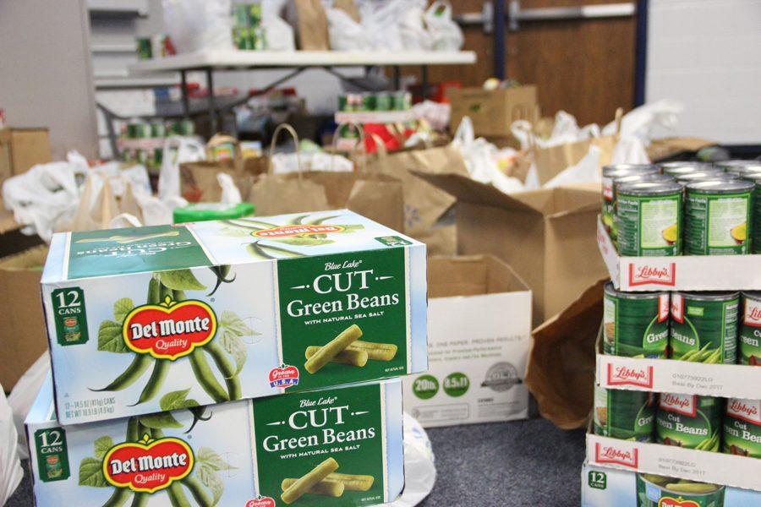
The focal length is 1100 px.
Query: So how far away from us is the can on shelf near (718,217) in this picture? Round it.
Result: From the lens, the can on shelf near (718,217) is about 1.2m away.
